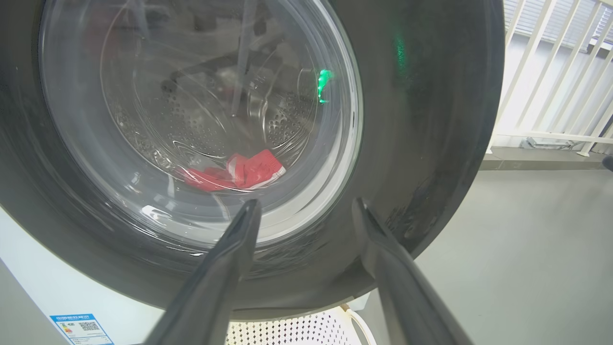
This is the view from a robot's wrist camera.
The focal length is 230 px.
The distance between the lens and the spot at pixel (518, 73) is one hundred twenty-nine centimetres.
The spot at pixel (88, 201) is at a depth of twenty-seven centimetres.
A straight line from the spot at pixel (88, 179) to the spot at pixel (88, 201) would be three centimetres long.
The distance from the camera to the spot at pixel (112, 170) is twenty-nine centimetres.
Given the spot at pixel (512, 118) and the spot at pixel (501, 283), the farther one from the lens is the spot at pixel (512, 118).
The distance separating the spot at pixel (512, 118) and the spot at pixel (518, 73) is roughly thirty centimetres.
